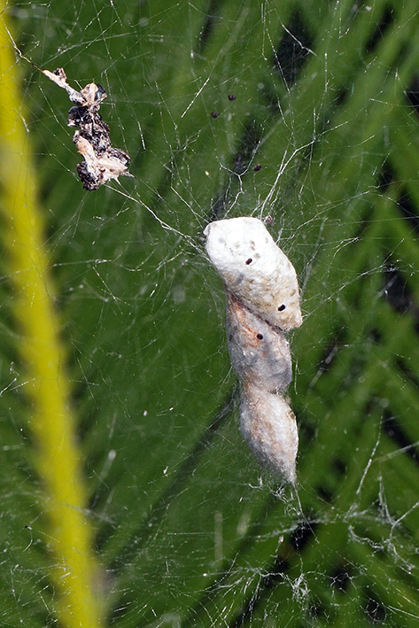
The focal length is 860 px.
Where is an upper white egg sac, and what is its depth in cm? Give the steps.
Position in the image: (255, 269)
Opposite edges: (218, 220), (298, 326)
Span in the image = √((298 − 218)² + (326 − 220)²) = 133 px
Actual span ≈ 1.9 cm
Distance = focal length × actual span ÷ span in the image = 860 × 1.9 ÷ 133 = 12.3 cm
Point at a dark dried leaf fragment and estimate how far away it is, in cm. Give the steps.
Position in the image: (91, 134)
Opposite edges: (61, 67), (108, 180)
Span in the image = √((108 − 61)² + (180 − 67)²) = 122 px
Actual span ≈ 1.8 cm
Distance = focal length × actual span ÷ span in the image = 860 × 1.8 ÷ 122 = 12.7 cm
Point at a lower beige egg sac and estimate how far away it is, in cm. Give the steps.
Position in the image: (269, 430)
Opposite edges: (248, 383), (294, 484)
Span in the image = √((294 − 248)² + (484 − 383)²) = 111 px
Actual span ≈ 1.8 cm
Distance = focal length × actual span ÷ span in the image = 860 × 1.8 ÷ 111 = 13.9 cm
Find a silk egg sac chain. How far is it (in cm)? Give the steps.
Position in the image: (259, 334)
Opposite edges: (244, 217), (291, 483)
Span in the image = √((291 − 244)² + (483 − 217)²) = 270 px
Actual span ≈ 3.9 cm
Distance = focal length × actual span ÷ span in the image = 860 × 3.9 ÷ 270 = 12.4 cm
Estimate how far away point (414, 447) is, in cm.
15.0
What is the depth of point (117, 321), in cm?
13.4
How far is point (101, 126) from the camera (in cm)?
12.3
